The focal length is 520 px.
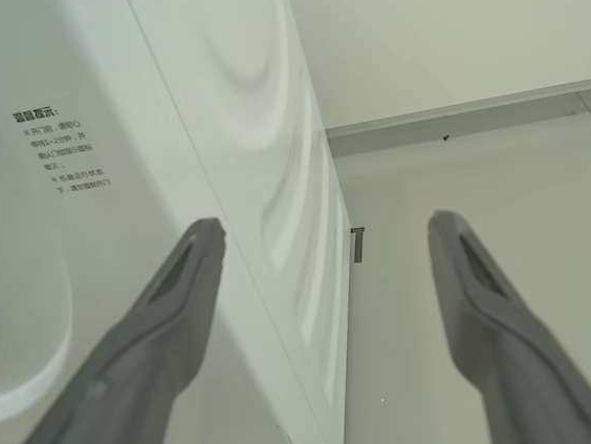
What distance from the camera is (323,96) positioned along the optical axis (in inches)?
32.16

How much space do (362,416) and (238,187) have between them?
1.085 feet

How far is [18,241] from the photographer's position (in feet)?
1.044

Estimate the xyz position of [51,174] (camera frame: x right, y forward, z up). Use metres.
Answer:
(-0.118, 0.255, 0.023)

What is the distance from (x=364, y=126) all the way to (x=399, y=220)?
18.0 cm

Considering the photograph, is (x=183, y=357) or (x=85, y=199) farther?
(x=85, y=199)

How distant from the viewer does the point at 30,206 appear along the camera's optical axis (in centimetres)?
29.5

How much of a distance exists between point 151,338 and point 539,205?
0.732 meters

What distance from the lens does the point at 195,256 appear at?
93 mm

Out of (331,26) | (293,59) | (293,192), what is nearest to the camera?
(293,192)

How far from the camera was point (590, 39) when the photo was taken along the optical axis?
0.730 meters

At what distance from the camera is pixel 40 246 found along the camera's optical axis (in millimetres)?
312

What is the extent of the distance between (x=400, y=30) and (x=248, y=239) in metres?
0.518

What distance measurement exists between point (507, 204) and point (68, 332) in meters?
0.601

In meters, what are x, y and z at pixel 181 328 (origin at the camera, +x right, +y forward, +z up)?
(-0.017, 0.082, -0.016)

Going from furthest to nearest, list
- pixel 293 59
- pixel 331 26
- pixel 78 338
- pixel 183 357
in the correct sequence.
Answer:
pixel 331 26, pixel 293 59, pixel 78 338, pixel 183 357

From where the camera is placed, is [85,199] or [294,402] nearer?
[85,199]

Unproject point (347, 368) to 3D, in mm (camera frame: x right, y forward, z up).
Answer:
(59, 615, -168)

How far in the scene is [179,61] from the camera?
28.6cm

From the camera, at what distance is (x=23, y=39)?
212 millimetres

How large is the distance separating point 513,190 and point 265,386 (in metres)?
0.540

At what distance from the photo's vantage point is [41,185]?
25.9cm

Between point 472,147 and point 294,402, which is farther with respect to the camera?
point 472,147
